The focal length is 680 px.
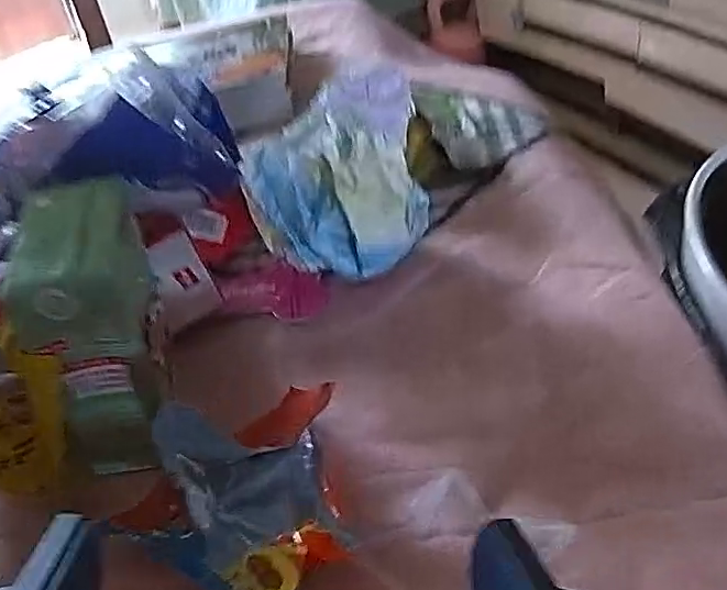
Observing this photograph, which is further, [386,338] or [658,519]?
[386,338]

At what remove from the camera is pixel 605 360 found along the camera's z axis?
0.665 feet

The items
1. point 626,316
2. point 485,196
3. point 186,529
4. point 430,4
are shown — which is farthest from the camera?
point 430,4

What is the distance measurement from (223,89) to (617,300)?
288 millimetres

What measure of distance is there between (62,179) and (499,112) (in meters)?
0.249

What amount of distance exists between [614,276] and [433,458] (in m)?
0.095

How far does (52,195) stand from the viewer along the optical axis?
182mm

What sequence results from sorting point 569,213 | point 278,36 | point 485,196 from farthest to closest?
point 278,36
point 485,196
point 569,213

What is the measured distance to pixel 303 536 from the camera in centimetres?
15.2

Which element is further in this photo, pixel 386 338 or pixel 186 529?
pixel 386 338

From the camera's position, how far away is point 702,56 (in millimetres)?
1047

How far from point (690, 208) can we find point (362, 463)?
14.9cm

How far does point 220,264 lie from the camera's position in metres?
0.294

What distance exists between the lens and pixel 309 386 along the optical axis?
0.226 metres

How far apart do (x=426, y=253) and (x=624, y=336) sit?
3.72 inches

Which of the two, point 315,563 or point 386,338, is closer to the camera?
point 315,563

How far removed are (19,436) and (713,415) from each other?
0.199 meters

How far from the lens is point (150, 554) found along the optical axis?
17.8 centimetres

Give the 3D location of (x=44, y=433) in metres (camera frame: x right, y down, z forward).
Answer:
(-0.090, 0.039, 0.175)

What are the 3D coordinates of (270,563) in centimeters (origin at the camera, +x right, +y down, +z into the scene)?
(-2.1, 6.2, 14.7)

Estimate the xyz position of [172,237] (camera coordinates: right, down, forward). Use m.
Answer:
(-0.064, -0.020, 0.220)

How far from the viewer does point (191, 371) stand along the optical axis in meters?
0.242

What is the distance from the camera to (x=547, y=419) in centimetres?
19.5
